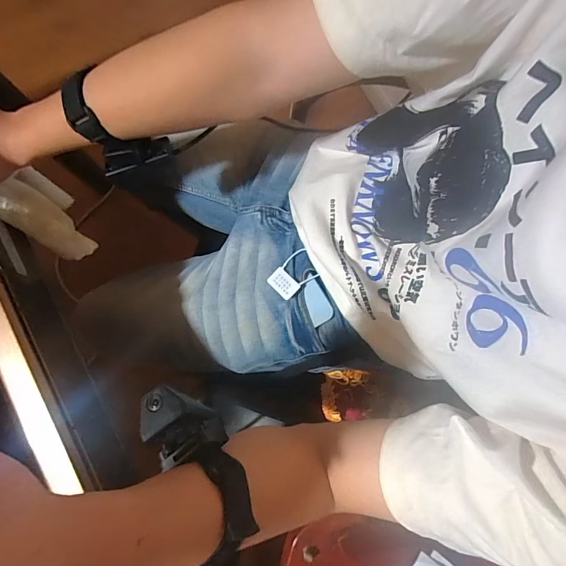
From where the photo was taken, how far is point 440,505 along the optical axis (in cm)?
24.2

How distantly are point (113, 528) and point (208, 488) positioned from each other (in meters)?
0.068

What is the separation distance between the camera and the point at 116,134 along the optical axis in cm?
32.5

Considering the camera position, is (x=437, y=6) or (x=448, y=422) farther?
(x=448, y=422)

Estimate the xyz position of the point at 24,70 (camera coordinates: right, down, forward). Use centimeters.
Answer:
(-100.1, -82.5, 138.4)

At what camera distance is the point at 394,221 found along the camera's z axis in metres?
0.375

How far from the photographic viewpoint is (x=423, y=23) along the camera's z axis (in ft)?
0.724

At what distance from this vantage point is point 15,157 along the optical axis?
34.7cm

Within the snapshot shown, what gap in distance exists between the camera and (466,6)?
0.211 meters

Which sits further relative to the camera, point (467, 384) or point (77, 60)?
point (77, 60)

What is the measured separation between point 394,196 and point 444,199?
102 mm

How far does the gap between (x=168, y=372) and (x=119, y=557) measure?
0.416 m

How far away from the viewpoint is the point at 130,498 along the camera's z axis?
0.559 ft

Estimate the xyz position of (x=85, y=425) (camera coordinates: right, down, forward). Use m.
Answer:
(-0.268, 0.193, 0.483)

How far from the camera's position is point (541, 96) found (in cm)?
21.4

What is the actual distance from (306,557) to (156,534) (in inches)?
11.23

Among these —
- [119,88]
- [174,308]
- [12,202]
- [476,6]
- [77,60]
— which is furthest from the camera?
[77,60]

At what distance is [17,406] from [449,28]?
0.435 metres

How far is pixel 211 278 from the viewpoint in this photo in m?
0.488

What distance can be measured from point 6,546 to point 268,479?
182 mm

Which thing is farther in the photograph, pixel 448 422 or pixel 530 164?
pixel 448 422

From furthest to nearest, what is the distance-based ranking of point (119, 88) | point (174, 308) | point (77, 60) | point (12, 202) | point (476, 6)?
point (77, 60) > point (174, 308) > point (12, 202) > point (119, 88) > point (476, 6)

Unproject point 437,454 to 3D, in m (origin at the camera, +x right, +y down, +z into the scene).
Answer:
(0.112, 0.124, 0.258)
